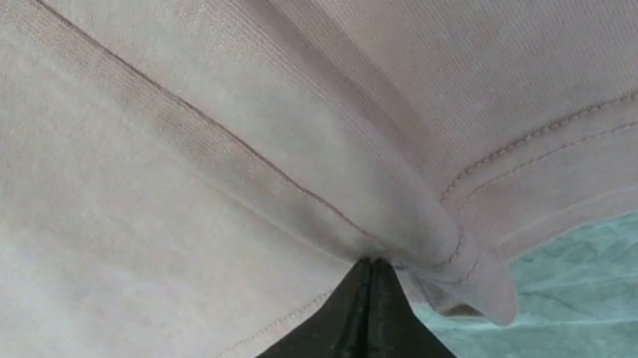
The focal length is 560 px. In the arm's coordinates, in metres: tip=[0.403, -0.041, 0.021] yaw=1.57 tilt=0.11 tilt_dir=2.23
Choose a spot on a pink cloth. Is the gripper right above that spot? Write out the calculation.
Pink cloth: at (217, 83)
Spot straight below the gripper: (371, 267)
Gap right in the image: about -0.026 m
Gap up in the image: about 0.063 m
Image right, in the arm's axes = (cos(yaw), sin(yaw)) = (cos(1.57), sin(1.57)) = (0.001, 1.000)
Image up, in the arm's axes = (-sin(yaw), cos(yaw)) = (-1.000, 0.001)
Move = gap right * image right + gap up * image up = -0.026 * (0.001, 1.000) + 0.063 * (-1.000, 0.001) = (-0.063, -0.026) m
Target = tip + move = (0.403, -0.041) + (-0.063, -0.026) = (0.340, -0.067) m
Length of the move = sqrt((-0.063)^2 + (-0.026)^2) = 0.068 m
Lined up (within 0.02 m)? 0.068 >= 0.02, so no
